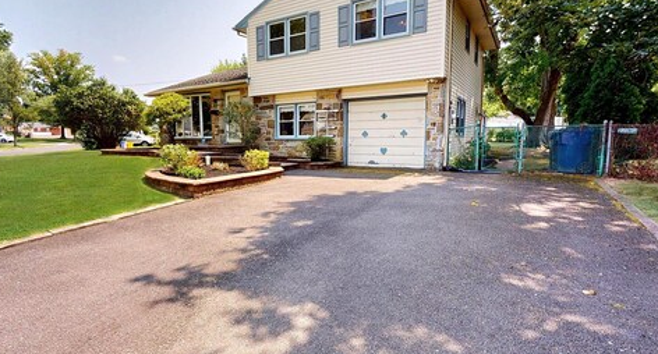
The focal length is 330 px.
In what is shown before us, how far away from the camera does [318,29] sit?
36.3 feet

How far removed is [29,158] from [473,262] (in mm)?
14024

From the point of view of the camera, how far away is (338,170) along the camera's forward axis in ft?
34.3

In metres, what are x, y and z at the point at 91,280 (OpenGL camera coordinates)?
(-2.33, -1.01, -3.02)

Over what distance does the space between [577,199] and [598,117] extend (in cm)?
640

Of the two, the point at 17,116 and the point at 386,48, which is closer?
the point at 386,48

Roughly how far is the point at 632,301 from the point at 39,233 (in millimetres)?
6435

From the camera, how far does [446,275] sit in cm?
325

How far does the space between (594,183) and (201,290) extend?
8403mm

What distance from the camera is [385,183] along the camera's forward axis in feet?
26.4

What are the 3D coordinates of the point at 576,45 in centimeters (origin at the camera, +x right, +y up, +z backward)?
(833, 459, -1221)

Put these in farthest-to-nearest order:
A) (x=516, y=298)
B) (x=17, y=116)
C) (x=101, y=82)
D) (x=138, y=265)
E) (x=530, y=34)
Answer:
(x=17, y=116)
(x=101, y=82)
(x=530, y=34)
(x=138, y=265)
(x=516, y=298)

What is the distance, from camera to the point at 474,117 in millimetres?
15130

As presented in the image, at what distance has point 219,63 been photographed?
128 ft

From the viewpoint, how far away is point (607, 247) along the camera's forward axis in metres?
4.04

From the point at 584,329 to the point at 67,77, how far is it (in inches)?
2058

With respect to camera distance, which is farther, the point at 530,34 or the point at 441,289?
the point at 530,34

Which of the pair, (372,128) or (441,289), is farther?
(372,128)

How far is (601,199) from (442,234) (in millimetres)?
3748

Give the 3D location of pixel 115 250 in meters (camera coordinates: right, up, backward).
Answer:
(-2.63, -0.89, -3.80)

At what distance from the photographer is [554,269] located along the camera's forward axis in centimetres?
342

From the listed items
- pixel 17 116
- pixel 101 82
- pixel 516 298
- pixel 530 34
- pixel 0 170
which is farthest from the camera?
pixel 17 116

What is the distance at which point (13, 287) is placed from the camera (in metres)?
2.83
